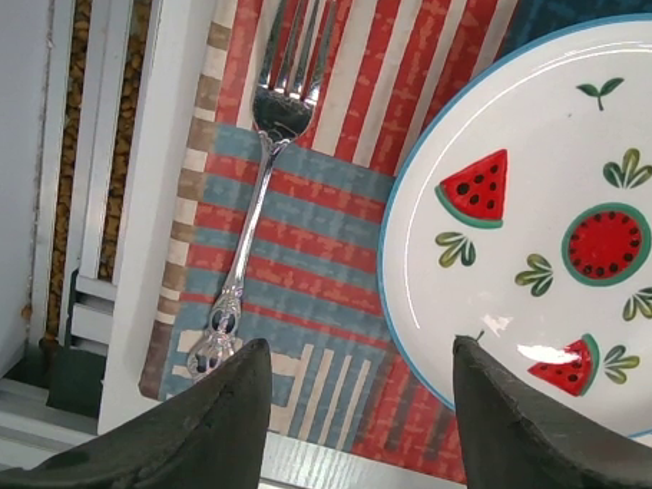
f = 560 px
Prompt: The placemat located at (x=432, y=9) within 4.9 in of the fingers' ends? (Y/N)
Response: N

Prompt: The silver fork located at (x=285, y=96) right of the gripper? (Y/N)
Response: N

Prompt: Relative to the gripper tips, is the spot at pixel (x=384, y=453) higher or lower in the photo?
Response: lower

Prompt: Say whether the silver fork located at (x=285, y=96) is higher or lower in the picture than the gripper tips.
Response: higher

